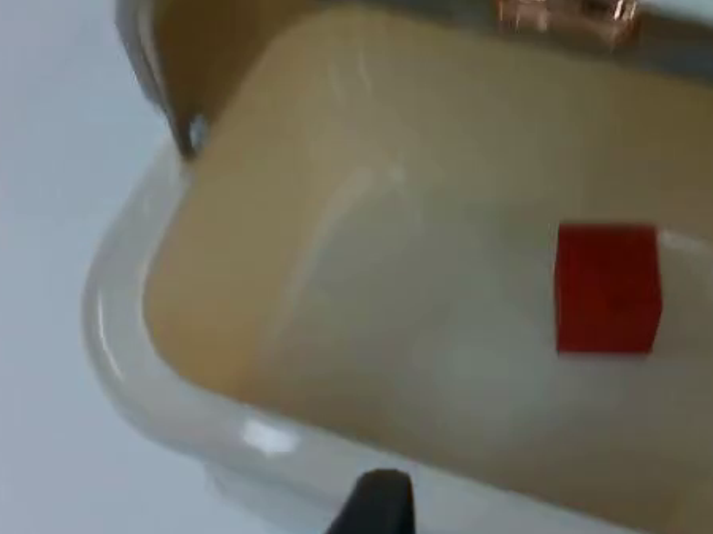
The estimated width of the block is 5cm.
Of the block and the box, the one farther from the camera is the block.
